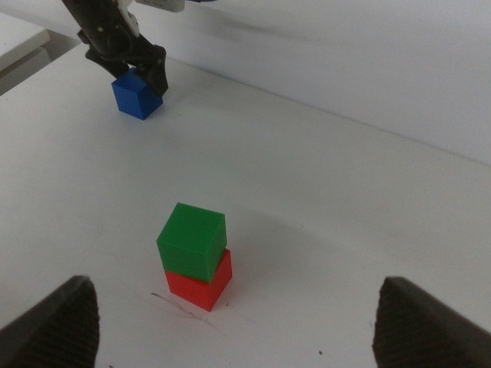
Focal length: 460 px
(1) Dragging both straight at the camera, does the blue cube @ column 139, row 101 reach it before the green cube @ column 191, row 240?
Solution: no
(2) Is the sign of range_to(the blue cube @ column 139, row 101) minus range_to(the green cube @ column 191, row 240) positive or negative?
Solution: positive
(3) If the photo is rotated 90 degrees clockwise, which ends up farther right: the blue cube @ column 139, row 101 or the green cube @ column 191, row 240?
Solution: the blue cube
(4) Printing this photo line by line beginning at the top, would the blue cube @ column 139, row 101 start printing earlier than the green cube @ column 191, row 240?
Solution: yes
